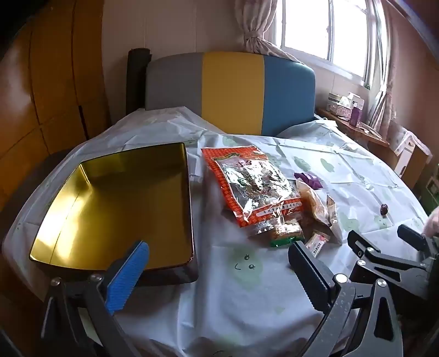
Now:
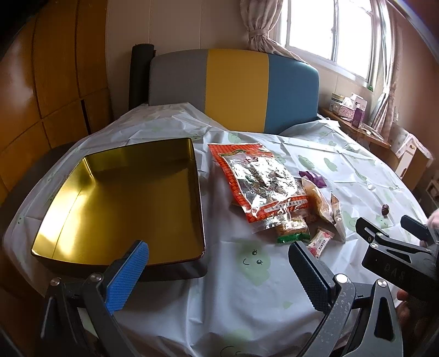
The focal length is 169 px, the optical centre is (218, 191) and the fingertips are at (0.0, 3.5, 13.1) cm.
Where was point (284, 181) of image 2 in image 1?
[278, 184]
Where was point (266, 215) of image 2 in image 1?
[258, 219]
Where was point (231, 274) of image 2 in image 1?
[222, 279]
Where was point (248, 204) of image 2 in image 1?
[240, 208]
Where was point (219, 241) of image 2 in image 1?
[211, 246]
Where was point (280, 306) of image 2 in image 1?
[272, 311]
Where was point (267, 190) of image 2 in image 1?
[259, 194]
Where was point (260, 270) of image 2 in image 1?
[252, 275]
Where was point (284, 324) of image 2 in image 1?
[276, 330]
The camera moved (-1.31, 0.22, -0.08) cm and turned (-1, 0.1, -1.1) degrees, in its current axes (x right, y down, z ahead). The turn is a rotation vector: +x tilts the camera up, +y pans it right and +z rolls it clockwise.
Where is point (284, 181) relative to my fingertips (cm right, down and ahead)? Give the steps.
Match in image 1: (278, 184)
Lens distortion: small
Corrected for the turn = (278, 184) rotated by (1, -0.1, 1.1) degrees = (278, 182)
Shift in x = 278 − 284 = -6 px, too small to triangulate
Depth ≈ 27.1 cm
Right of the camera ≈ 11.3 cm
Down from the camera ≈ -1.7 cm
From the fingertips = (right, down, depth) − fingertips = (11.3, -1.7, 27.1) − (0.0, 3.5, 13.1) = (11.3, -5.2, 14.0) cm
Between the fingers? no
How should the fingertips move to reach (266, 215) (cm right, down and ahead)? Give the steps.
Match in image 1: (258, 219)
Lens distortion: small
Corrected for the turn = (258, 219) rotated by (1, -0.1, 1.1) degrees = (257, 217)
Shift in x = 257 − 266 = -9 px, too small to triangulate
Depth ≈ 22.0 cm
Right of the camera ≈ 6.6 cm
Down from the camera ≈ 3.2 cm
From the fingertips = (right, down, depth) − fingertips = (6.6, 3.2, 22.0) − (0.0, 3.5, 13.1) = (6.6, -0.3, 8.9) cm
Between the fingers? no
